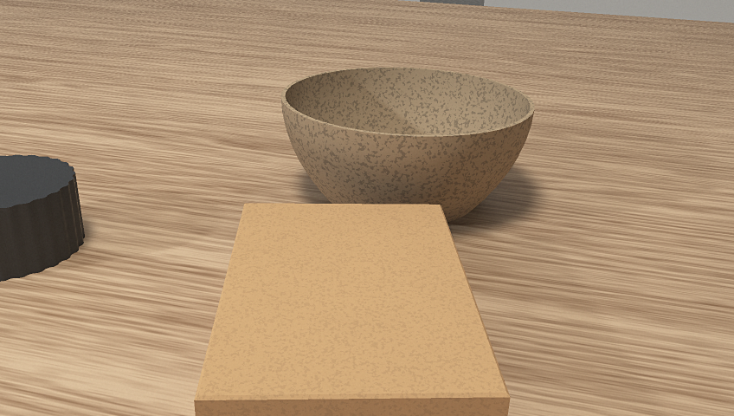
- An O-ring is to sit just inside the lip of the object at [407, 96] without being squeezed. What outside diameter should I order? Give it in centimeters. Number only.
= 11.1
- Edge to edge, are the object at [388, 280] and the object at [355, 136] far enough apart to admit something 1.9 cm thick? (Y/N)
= N
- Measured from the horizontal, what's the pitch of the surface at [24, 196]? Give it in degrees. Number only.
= 0
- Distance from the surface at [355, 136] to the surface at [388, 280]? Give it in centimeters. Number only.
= 7.7
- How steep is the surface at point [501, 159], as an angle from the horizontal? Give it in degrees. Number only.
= 74
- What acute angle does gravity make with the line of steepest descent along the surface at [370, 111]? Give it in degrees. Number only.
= 22
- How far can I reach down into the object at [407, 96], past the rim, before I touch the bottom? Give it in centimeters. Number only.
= 4.6
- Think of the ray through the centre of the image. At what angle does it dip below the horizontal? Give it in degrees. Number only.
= 24
